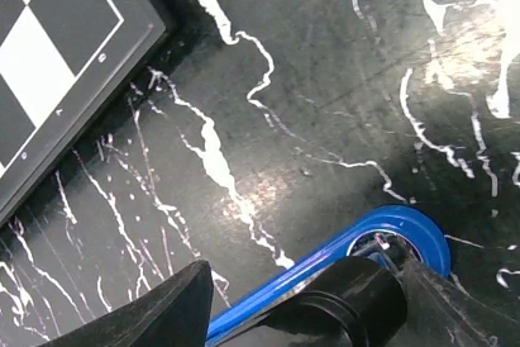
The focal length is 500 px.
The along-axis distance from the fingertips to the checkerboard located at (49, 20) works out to ten centimetres.
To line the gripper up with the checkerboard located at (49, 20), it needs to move ten centimetres to the left.
